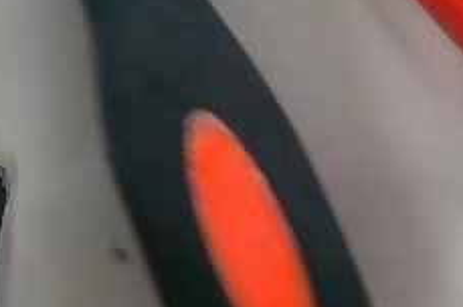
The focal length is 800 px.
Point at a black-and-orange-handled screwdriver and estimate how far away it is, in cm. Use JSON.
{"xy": [241, 241], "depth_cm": 9.4}
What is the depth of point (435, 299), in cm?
10.9
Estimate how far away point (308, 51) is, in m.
0.12
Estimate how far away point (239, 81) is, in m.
0.10
